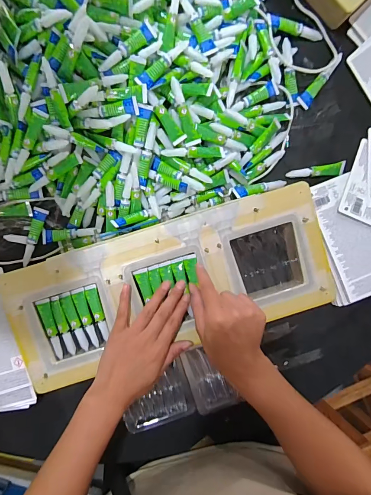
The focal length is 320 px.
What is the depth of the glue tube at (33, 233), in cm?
43.5
